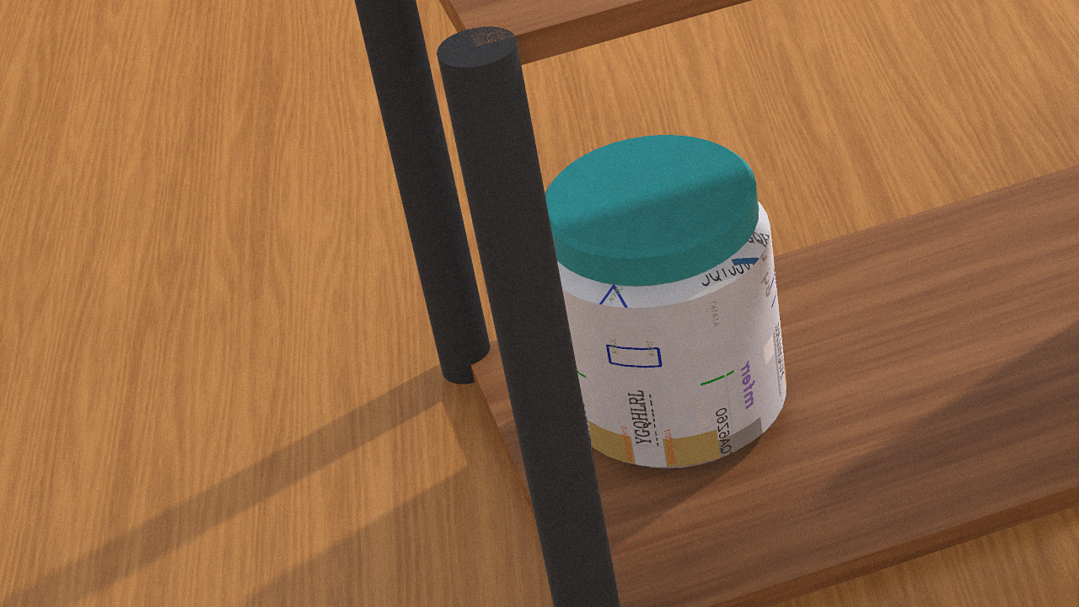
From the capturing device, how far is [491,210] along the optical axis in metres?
0.524

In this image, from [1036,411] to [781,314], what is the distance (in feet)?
0.365

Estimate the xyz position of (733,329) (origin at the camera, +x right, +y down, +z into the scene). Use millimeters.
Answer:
(66, 9, 663)

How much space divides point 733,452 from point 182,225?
1.045ft

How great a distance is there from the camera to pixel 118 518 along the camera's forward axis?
0.737m

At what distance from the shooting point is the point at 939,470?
676 millimetres

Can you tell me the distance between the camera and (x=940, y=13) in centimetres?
94.6

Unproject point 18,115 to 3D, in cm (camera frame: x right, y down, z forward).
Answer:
(-26.9, -9.7, 100.9)

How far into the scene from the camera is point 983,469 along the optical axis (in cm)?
67.3

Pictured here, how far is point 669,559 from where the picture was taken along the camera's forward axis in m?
0.661

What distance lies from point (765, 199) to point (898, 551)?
22.9 centimetres

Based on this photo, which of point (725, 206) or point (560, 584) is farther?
point (725, 206)

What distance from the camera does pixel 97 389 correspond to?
0.806m

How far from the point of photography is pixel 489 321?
801 mm

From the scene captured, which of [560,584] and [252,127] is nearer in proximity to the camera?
[560,584]

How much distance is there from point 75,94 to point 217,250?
0.629ft

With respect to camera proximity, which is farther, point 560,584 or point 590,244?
point 590,244
